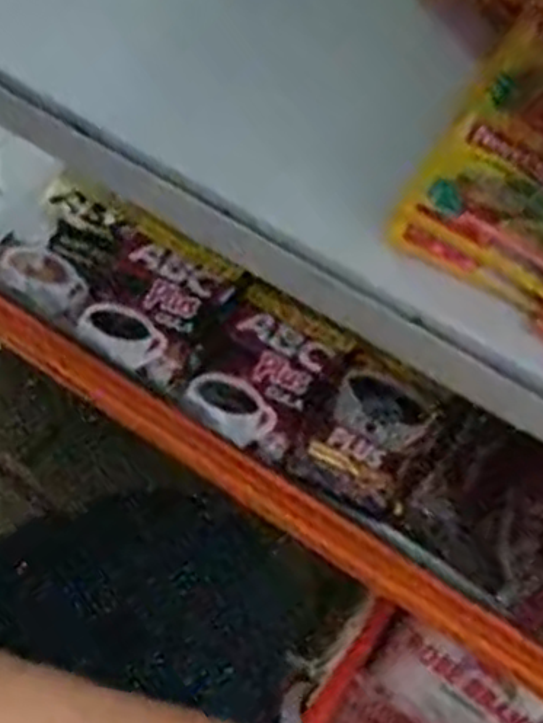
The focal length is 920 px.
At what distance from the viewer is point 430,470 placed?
57.0 centimetres

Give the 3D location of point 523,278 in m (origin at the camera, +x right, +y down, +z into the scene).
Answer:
(0.104, -0.034, 0.415)

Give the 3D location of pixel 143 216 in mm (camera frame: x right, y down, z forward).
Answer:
(-89, -99, 631)

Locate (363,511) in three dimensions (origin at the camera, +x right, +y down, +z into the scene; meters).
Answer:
(0.054, 0.092, 0.570)

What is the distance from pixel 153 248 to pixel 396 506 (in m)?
0.225

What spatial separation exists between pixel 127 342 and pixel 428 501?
206mm

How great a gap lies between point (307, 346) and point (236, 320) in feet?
0.157

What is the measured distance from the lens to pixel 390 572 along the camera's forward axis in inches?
22.60

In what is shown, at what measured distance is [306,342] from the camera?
595 mm

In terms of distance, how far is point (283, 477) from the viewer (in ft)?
1.882

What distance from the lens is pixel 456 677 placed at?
2.615ft

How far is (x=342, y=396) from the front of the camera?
58.8 cm

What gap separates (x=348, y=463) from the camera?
573 mm

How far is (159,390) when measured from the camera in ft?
1.877

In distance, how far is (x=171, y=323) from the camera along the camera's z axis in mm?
586
